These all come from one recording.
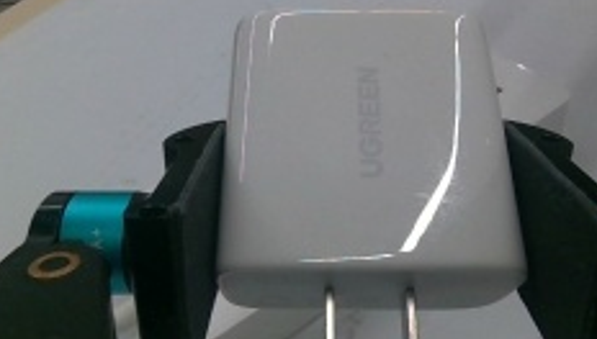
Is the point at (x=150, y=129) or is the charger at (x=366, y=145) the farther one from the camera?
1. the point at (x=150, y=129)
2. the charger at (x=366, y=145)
1. the point at (x=150, y=129)
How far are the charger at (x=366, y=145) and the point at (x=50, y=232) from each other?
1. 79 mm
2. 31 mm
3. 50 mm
3. 50 mm
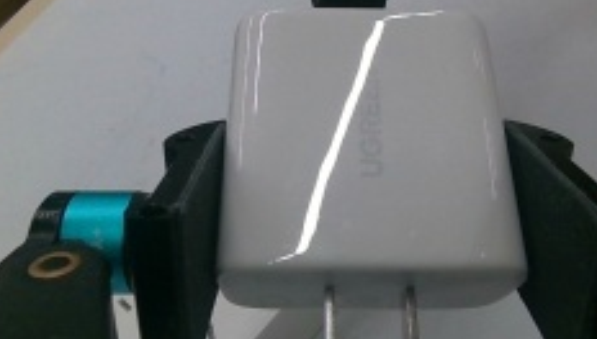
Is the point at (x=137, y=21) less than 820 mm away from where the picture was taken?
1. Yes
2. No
1. Yes
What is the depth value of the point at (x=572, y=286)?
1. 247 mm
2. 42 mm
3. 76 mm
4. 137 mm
3. 76 mm
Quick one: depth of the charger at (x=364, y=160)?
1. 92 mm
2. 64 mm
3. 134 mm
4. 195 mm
1. 92 mm
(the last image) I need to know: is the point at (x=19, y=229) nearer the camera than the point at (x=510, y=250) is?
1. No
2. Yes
1. No
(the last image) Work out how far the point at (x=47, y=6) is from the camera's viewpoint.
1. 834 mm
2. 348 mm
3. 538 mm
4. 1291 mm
3. 538 mm
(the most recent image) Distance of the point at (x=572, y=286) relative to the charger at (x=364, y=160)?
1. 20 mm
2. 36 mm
2. 36 mm
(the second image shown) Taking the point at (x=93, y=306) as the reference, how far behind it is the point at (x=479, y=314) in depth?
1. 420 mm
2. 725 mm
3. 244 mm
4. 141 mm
4. 141 mm
